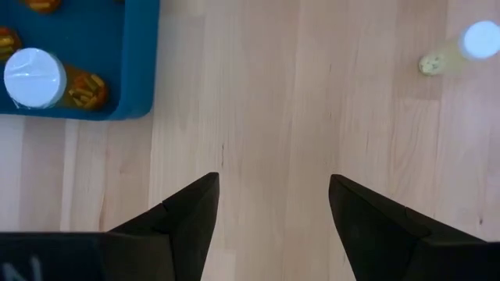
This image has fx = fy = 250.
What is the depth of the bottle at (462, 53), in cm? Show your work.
True size: about 2.3 cm
Endpoints: (454, 37), (467, 63)
Size in the image = sqrt((467 - 454)^2 + (63 - 37)^2) = 29 px
Depth = focal length * true size / size in the image = 250 * 2.3 / 29 = 19.8 cm
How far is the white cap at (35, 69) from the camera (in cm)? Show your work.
True size: about 4.6 cm
Endpoints: (35, 48), (35, 108)
Size in the image = 108 - 48 = 60 px
Depth = focal length * true size / size in the image = 250 * 4.6 / 60 = 19.2 cm
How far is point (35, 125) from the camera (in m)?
0.266
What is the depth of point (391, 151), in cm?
24.7
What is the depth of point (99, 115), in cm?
22.3
